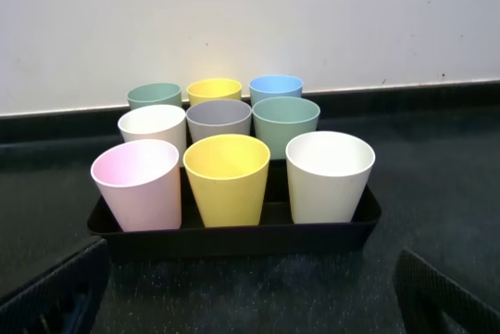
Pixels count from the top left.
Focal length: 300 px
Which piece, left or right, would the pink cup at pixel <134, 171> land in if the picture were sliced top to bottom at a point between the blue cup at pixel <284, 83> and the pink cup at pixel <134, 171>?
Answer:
Left.
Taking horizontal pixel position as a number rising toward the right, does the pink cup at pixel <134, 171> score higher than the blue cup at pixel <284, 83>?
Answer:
No.
